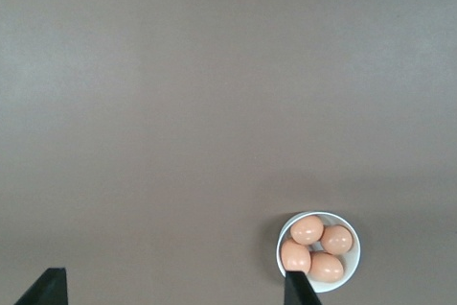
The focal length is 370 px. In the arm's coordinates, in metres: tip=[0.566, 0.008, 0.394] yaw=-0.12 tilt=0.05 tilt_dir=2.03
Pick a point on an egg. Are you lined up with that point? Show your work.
Egg: at (293, 254)
Spot straight below the gripper: (200, 163)
Error right in the picture ≈ 0.129 m
Error up in the picture ≈ -0.125 m
Picture right, in the arm's axes = (cos(yaw), sin(yaw)) = (cos(-0.12), sin(-0.12)) = (0.993, -0.120)
Picture up, in the arm's axes = (-sin(yaw), cos(yaw)) = (0.120, 0.993)
Move = error right × picture right + error up × picture up = 0.129 × (0.993, -0.120) + (-0.125) × (0.120, 0.993) = (0.113, -0.140) m
Goal = tip + move = (0.566, 0.008) + (0.113, -0.140) = (0.679, -0.132) m
Distance to move = √(0.113² + (-0.140)²) = 0.180 m
Lined up (within 0.02 m)? 0.180 ≥ 0.02, so no
